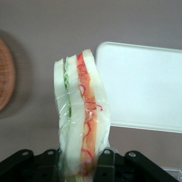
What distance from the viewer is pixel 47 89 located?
0.49 metres

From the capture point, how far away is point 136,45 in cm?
45.0

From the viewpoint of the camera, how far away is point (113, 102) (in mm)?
477

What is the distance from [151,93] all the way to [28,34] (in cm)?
43.0

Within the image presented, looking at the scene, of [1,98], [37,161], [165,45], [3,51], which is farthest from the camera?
[1,98]

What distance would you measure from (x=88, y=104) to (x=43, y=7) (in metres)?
0.43

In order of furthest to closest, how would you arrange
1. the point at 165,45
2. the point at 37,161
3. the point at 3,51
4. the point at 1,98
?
the point at 1,98
the point at 165,45
the point at 3,51
the point at 37,161

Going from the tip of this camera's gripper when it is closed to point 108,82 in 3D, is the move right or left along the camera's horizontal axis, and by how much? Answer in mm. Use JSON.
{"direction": "right", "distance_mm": 63}

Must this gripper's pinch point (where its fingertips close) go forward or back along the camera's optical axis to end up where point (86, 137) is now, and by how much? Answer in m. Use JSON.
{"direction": "back", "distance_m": 0.040}

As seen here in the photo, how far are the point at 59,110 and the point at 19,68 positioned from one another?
40.0cm

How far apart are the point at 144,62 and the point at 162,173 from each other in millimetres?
416

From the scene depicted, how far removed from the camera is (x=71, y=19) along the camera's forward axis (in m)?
0.45

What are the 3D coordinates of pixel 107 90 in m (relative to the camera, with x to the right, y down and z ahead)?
(0.055, -0.002, 0.473)

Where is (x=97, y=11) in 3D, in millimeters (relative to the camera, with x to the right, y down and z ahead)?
(19, -240, 445)

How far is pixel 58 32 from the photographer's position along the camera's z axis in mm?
460

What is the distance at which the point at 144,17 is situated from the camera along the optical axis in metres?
0.44

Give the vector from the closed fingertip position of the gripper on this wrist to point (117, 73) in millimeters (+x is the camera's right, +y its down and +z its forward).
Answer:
(90, -110, 301)

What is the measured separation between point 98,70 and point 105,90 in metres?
0.07

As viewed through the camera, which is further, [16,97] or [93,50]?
[16,97]

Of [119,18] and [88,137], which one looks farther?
[119,18]

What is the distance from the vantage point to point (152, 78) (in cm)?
46.2

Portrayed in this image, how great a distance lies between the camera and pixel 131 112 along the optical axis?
481mm

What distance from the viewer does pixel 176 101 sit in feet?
1.53

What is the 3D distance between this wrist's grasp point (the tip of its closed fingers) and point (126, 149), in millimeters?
390

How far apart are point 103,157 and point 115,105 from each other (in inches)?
14.97

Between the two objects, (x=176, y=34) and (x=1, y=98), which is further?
(x=1, y=98)

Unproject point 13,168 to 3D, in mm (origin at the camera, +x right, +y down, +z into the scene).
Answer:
(-50, 50, 96)
